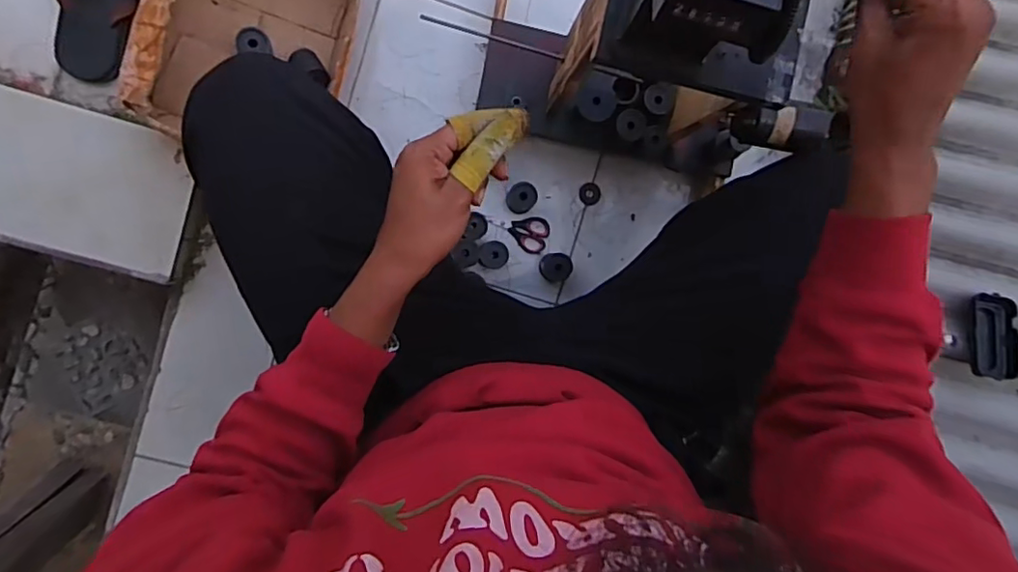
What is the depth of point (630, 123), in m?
0.836
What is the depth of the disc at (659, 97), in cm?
84.3
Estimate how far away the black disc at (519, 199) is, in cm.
91.9
